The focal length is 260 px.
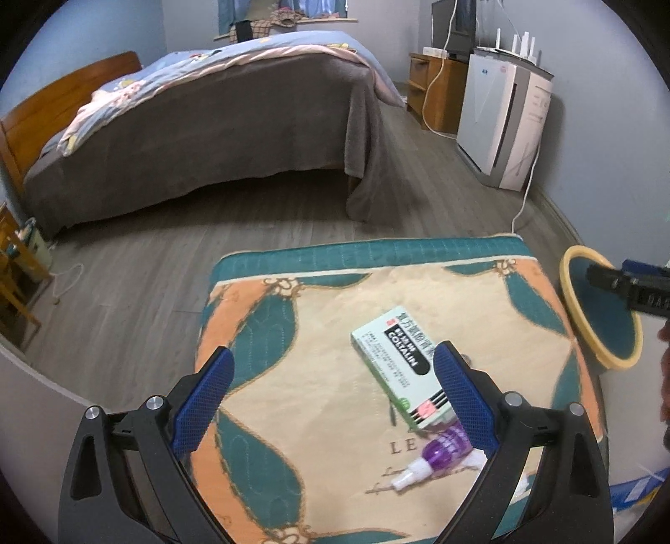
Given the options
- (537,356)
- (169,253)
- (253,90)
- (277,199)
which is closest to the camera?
(537,356)

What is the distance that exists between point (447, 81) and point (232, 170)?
128.1 centimetres

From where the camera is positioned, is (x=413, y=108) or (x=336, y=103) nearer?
(x=336, y=103)

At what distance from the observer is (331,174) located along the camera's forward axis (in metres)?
0.945

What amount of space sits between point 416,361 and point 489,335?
0.375 feet

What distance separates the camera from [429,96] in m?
1.167

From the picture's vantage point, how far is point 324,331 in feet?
0.950

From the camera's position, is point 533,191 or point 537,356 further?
point 533,191

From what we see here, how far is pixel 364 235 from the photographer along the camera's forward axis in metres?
0.722

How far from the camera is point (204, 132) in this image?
592 millimetres

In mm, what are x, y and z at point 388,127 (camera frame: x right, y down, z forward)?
(315, -882, 1327)

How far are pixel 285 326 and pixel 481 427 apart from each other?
0.832 ft

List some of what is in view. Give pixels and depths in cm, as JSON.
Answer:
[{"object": "purple bottle", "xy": [439, 454], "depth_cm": 17.6}, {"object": "wooden cabinet", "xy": [435, 91], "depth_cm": 112.7}, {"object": "white air purifier", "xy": [503, 126], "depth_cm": 70.6}, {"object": "brown cover", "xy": [201, 137], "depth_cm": 60.3}, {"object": "patterned cloth-covered table", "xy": [318, 301], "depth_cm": 31.1}]

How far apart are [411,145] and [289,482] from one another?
53.72 inches

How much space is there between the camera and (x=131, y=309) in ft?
1.872

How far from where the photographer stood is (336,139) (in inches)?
23.90

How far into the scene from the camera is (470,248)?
34.7cm

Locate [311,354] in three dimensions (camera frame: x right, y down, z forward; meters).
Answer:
(-0.026, 0.085, 0.272)
